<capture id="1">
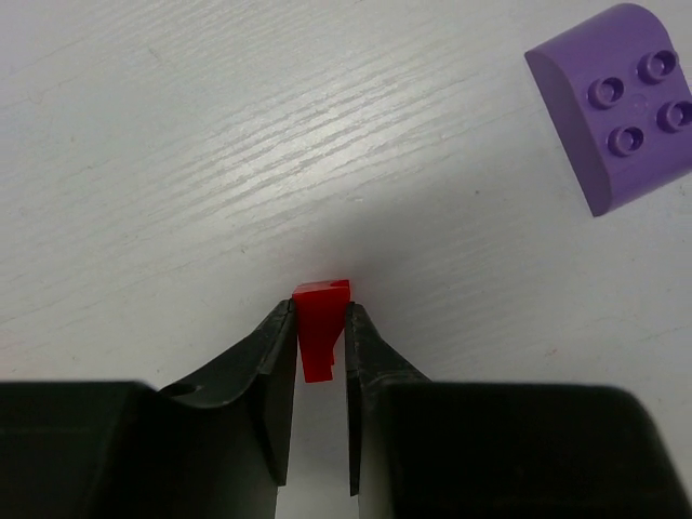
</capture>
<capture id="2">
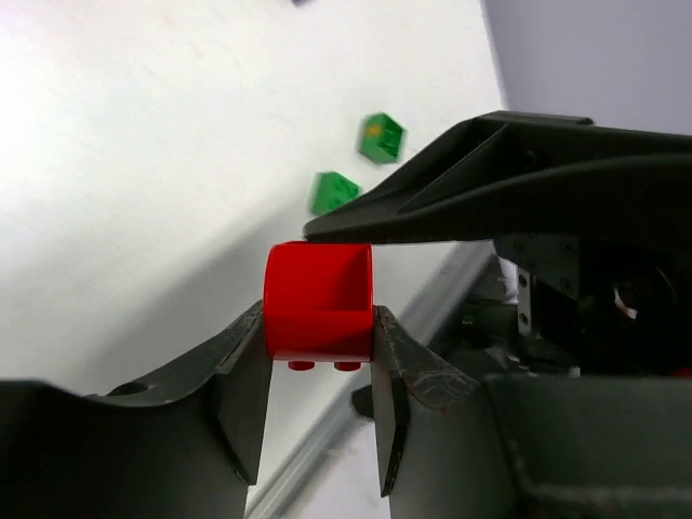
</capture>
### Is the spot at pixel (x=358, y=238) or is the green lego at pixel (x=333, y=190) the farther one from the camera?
the green lego at pixel (x=333, y=190)

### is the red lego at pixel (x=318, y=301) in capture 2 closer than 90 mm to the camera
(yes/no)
no

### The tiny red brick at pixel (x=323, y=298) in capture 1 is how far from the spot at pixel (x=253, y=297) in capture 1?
roughly 32 mm

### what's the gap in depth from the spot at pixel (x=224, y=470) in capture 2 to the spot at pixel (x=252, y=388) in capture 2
roughly 25 mm

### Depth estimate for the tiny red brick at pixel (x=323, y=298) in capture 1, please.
roughly 143 mm

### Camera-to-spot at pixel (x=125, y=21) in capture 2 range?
roughly 228 mm

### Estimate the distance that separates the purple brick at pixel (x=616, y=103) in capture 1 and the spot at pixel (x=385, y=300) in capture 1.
roughly 96 mm

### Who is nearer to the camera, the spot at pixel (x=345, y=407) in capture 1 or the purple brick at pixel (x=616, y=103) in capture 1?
the purple brick at pixel (x=616, y=103) in capture 1

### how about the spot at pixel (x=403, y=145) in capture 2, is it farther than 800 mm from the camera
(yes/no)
no

